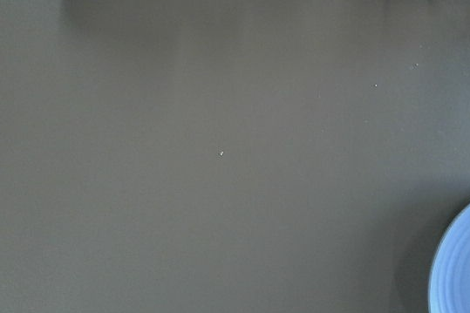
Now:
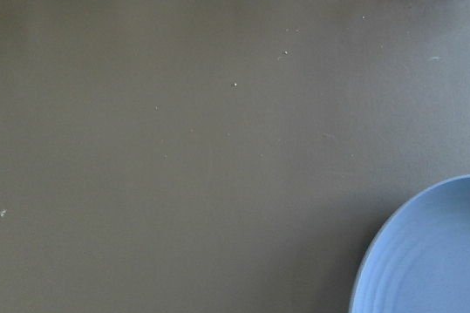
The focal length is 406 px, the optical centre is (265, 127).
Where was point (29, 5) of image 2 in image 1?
[242, 14]
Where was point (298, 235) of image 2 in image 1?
[405, 199]
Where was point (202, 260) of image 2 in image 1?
[338, 203]
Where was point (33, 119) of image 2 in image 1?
[241, 95]
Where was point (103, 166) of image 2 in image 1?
[281, 131]
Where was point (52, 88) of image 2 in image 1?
[254, 75]
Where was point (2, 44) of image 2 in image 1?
[224, 41]
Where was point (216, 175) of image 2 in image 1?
[354, 149]
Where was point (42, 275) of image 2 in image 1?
[240, 194]
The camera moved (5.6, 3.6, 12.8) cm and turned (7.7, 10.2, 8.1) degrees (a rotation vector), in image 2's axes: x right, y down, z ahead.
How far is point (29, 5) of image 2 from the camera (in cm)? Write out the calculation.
Match in image 1: (242, 14)
Lens distortion: small
Corrected for the turn = (242, 14) rotated by (-7.7, -10.2, -8.1) degrees = (158, 78)
Disparity in x = 158 - 29 = 129 px
Pixels from centre = 158 - 265 = -107 px
Depth = (focal length * move right - pixels from centre * move ahead) / disparity = (406 * 5.6 - (-107) * 12.8) / 129 = (2273.6 - (-1369.6)) / 129 = 3643.2 / 129 = 28.2 cm
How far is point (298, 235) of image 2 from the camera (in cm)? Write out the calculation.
Match in image 1: (405, 199)
Lens distortion: small
Corrected for the turn = (405, 199) rotated by (-7.7, -10.2, -8.1) degrees = (343, 237)
Disparity in x = 343 - 298 = 45 px
Pixels from centre = 343 - 265 = 78 px
Depth = (focal length * move right - pixels from centre * move ahead) / disparity = (406 * 5.6 - 78 * 12.8) / 45 = (2273.6 - 998.4) / 45 = 1275.2 / 45 = 28.3 cm
